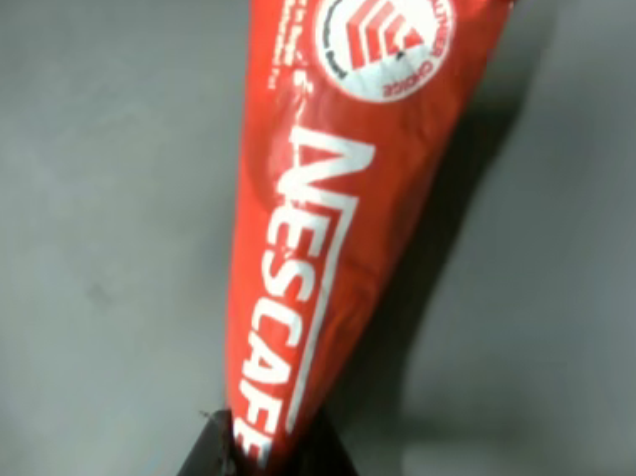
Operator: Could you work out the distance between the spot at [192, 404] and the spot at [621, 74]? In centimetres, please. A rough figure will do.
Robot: 9 cm
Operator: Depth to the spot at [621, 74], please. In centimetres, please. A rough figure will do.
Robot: 7 cm
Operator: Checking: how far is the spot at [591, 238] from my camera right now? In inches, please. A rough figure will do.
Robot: 3 in
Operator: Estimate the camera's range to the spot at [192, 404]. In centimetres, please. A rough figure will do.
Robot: 10 cm
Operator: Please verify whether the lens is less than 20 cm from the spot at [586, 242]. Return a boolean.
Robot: True
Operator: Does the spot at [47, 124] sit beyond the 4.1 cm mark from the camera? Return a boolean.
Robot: True
